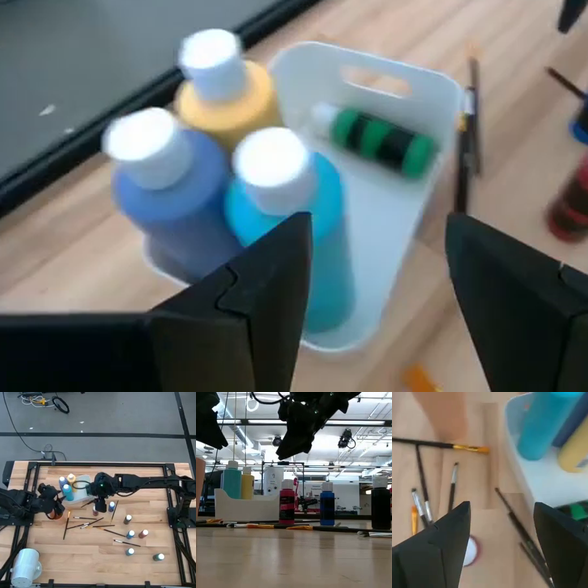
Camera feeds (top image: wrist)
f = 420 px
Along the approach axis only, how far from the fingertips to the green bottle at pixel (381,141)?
Around 209 mm

